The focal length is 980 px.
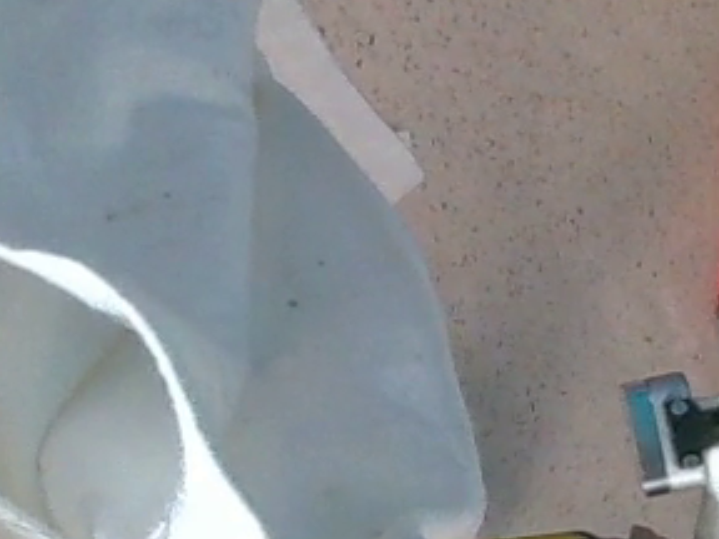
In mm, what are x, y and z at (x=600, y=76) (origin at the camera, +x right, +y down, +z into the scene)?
(128, -102, 512)

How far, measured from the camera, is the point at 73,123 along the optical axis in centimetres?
10.5

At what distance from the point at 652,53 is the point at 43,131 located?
501 mm

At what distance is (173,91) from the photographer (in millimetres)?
112

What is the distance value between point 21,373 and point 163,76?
38 millimetres

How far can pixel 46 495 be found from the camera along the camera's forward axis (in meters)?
0.112

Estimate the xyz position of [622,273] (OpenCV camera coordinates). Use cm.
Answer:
(14.8, 0.2, 53.7)

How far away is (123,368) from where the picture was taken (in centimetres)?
11.4

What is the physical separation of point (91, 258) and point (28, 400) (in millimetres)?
26

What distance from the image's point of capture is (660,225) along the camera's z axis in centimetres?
56.5

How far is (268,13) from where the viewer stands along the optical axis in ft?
1.158

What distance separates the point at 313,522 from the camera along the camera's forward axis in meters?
0.085

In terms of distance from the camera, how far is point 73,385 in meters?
0.115

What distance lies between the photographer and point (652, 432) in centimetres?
32.8

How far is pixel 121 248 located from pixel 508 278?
14.75 inches

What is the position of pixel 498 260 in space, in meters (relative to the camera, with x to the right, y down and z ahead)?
(0.065, -0.004, 0.454)
